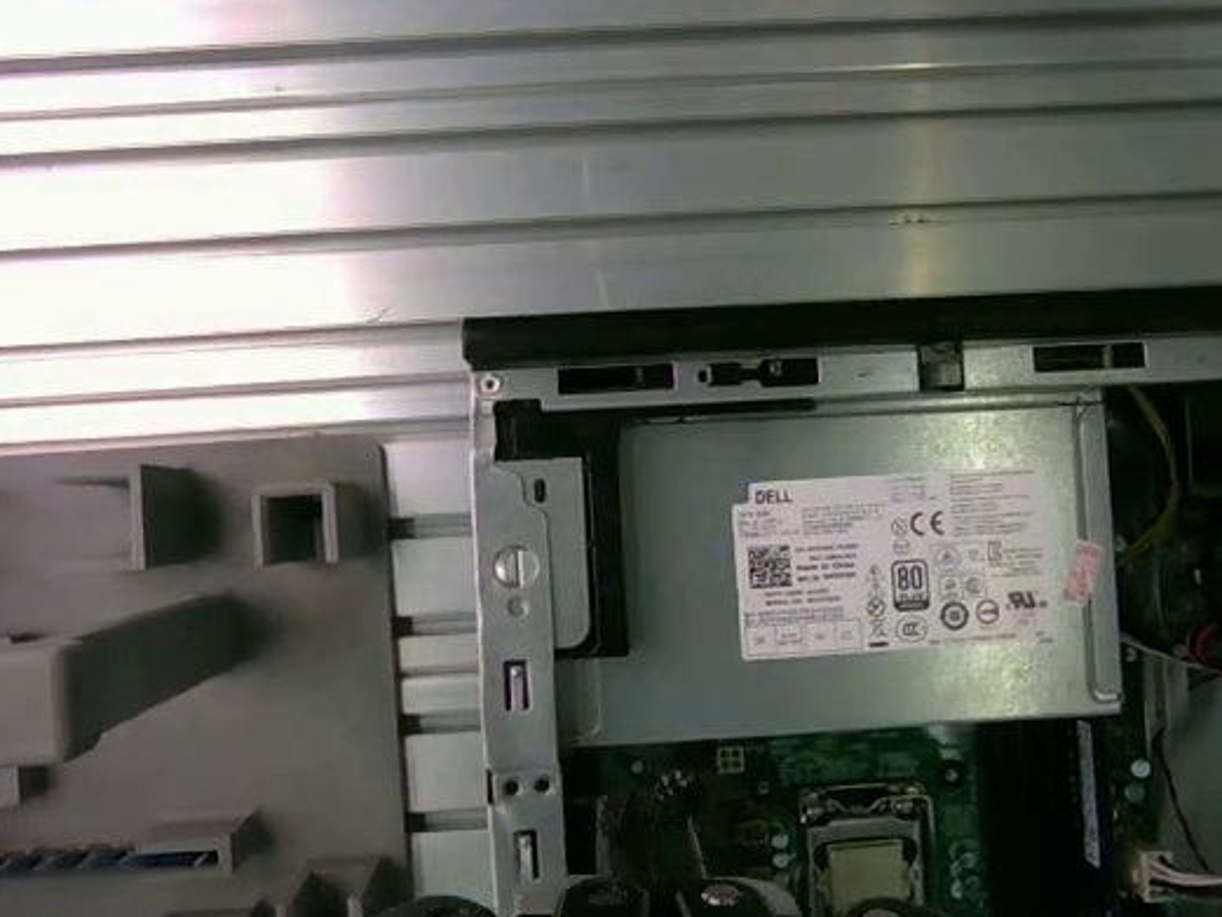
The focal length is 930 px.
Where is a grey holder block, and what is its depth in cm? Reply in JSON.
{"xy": [38, 704], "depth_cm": 23.0}
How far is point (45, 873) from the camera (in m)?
0.350
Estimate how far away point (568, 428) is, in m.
0.213
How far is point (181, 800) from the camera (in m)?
0.365
